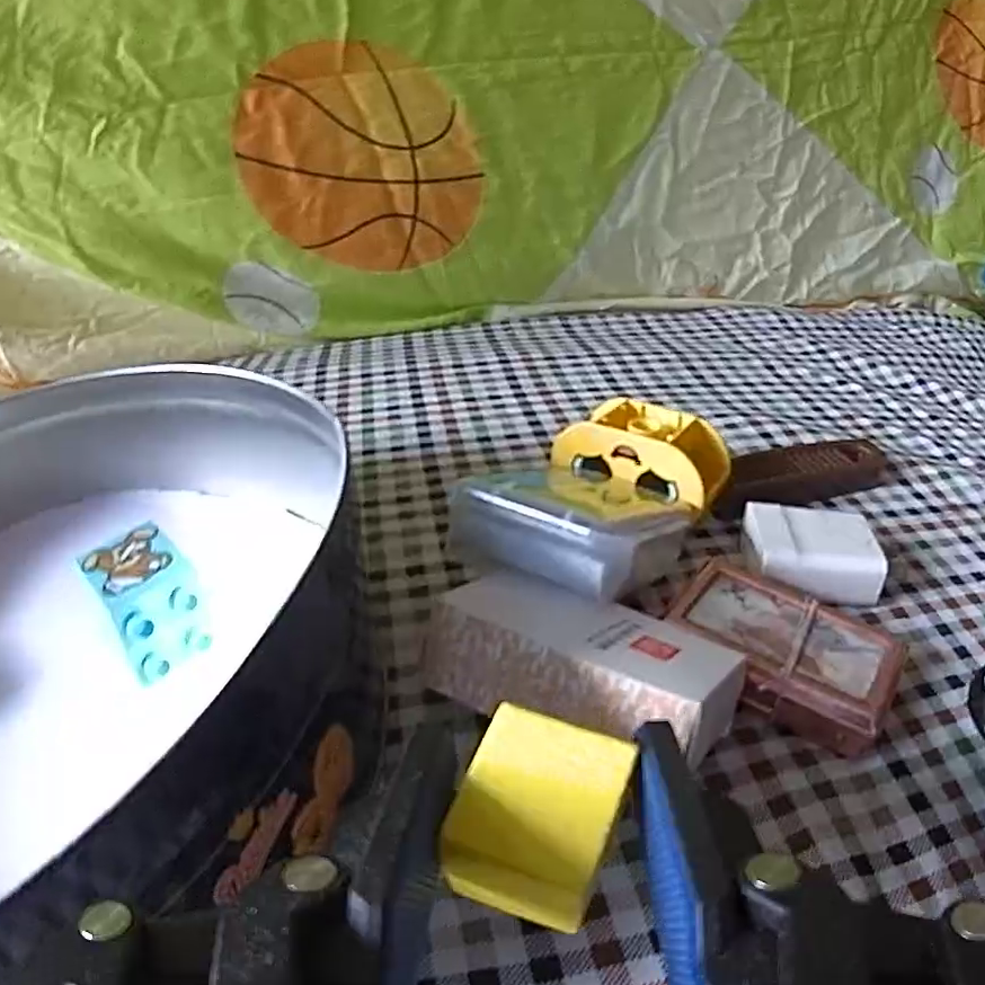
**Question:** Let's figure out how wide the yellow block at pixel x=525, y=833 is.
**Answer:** ~2.5 centimeters

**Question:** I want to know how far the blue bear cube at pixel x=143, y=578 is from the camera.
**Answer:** ~18.0 centimeters

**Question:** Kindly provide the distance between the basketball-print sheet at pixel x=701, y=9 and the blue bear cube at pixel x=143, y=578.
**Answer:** ~48.0 centimeters

